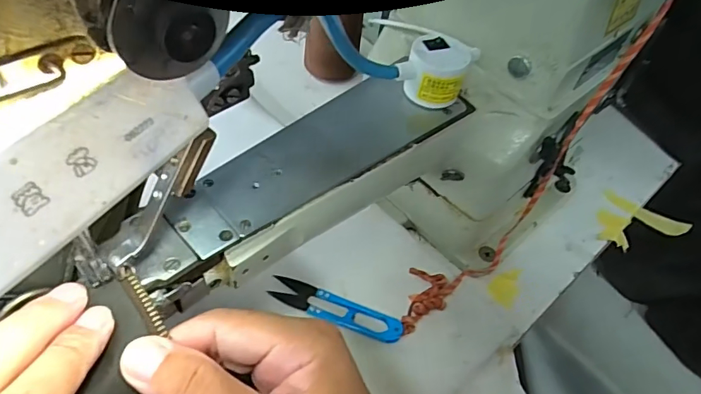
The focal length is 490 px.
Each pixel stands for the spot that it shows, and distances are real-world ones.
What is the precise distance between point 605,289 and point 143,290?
1.991ft

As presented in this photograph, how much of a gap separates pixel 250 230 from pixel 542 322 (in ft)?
1.629

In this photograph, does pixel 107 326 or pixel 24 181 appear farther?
pixel 107 326

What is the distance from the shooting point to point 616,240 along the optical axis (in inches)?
18.00

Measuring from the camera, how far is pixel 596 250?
1.438ft

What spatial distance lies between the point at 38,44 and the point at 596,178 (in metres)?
0.484

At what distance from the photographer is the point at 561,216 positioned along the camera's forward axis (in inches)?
17.89

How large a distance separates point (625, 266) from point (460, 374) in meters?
0.395

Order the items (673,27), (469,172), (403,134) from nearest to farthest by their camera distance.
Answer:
(403,134) → (469,172) → (673,27)

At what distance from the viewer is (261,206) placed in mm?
250

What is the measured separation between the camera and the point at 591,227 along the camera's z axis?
17.81 inches

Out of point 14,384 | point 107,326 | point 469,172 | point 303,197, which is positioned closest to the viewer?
point 14,384

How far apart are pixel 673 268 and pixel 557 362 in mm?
182

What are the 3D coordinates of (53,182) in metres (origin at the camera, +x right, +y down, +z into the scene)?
(-0.064, -0.003, 0.105)

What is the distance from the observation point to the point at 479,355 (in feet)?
1.150

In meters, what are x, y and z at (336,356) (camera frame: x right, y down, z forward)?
(-0.006, 0.066, 0.203)

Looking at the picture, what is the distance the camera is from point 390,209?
43.8 cm

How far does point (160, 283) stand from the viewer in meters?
0.219

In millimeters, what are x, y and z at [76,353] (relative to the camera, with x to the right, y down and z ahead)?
(-101, 58, 180)

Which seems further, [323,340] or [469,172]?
[469,172]

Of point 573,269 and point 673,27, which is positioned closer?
point 573,269

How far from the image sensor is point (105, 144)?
0.373 ft

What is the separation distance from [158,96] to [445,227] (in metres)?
0.313
